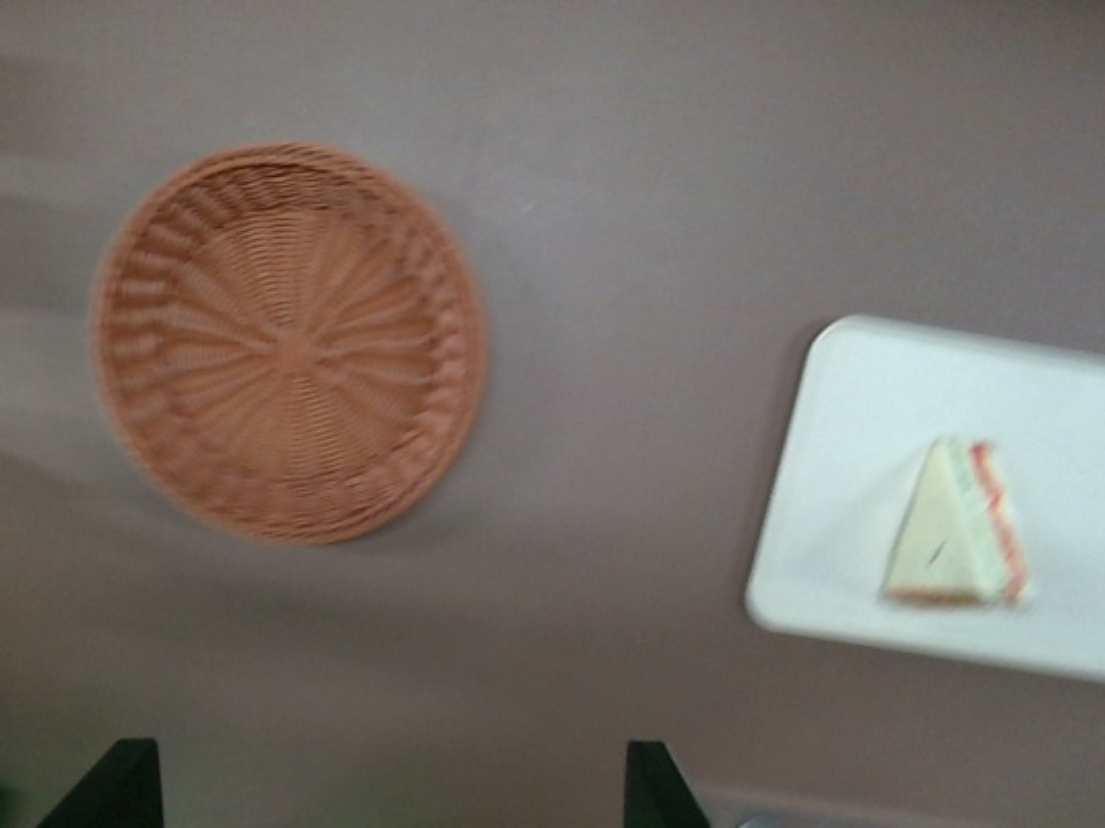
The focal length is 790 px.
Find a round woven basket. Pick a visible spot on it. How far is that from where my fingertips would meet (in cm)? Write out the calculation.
Where the fingertips would meet: at (399, 753), depth ≈ 16.3 cm
Round woven basket: at (292, 321), depth ≈ 61.9 cm
Ahead = object depth - fingertip depth = 61.9 - 16.3 = 45.6 cm
Right of the fingertips ≈ -11.7 cm
Down from the fingertips ≈ -19.2 cm
Straight-line distance = √(ahead² + right² + down²) = √(45.6² + (-11.7)² + (-19.2)²) = 50.8 cm
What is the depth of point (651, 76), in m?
0.593
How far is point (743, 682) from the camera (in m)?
0.703
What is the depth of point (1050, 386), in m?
0.643
